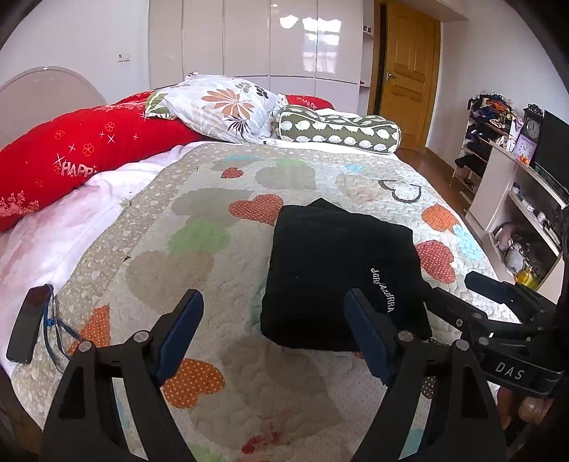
* **the glossy wardrobe doors at [285, 46] or the bed at [213, 409] in front:** The bed
* **the spot at [247, 154] depth value:** 54.3 cm
* **range to the spot at [150, 152]:** 58.1 cm
* **the spot at [245, 331] camera distance:** 20.3 cm
* **the spot at [244, 406] camera range:** 14.4 cm
* **distance camera to the spot at [321, 310]:** 17.3 cm
* **the spot at [393, 114] camera distance:** 217.9 cm
